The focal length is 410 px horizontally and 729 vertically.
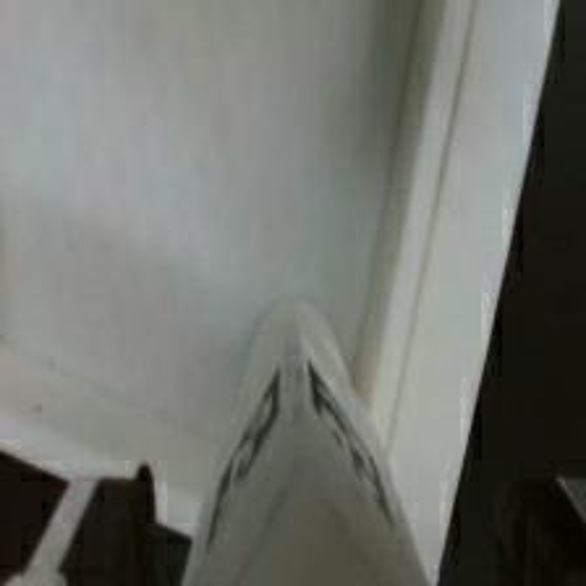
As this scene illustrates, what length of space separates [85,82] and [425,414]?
0.389ft

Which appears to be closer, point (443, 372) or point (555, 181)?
point (443, 372)

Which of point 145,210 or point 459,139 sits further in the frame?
point 145,210

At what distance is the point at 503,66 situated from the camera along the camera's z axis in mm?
109

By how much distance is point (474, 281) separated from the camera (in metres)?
0.114

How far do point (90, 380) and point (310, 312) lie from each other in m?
0.075

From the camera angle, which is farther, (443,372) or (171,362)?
(171,362)

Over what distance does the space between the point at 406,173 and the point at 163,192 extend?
0.252 feet

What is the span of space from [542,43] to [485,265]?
35mm

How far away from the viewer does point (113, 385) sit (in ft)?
0.461

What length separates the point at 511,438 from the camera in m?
0.147

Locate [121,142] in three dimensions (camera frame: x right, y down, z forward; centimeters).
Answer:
(-5.6, -2.6, 13.3)

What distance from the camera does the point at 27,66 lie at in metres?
0.130

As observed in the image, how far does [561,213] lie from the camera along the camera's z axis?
0.140 meters

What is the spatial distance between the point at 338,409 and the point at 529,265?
87 millimetres

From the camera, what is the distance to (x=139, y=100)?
0.433ft

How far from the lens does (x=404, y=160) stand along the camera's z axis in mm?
122

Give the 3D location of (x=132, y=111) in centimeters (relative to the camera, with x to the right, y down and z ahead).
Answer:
(-5.3, -3.2, 13.2)

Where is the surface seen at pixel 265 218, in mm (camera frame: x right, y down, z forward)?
(-11, -13, 137)

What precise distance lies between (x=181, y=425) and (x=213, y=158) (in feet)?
0.172

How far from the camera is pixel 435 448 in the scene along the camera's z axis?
0.119m
